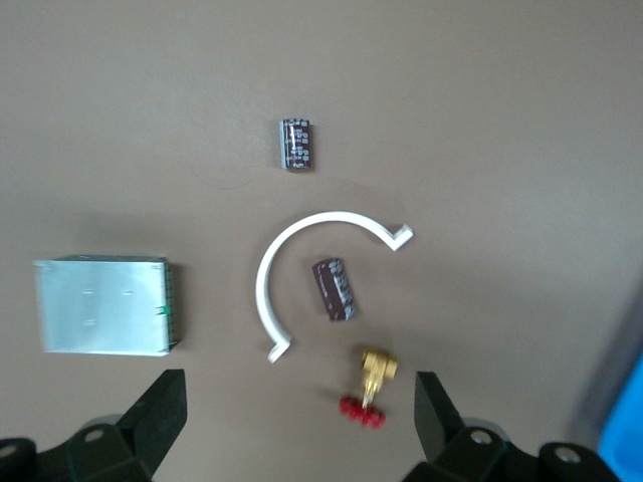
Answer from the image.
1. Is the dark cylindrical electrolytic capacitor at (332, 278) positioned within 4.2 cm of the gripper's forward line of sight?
yes
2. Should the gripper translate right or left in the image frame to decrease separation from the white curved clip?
right
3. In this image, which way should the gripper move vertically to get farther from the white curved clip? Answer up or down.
down
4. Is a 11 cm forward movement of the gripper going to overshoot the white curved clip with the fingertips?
no
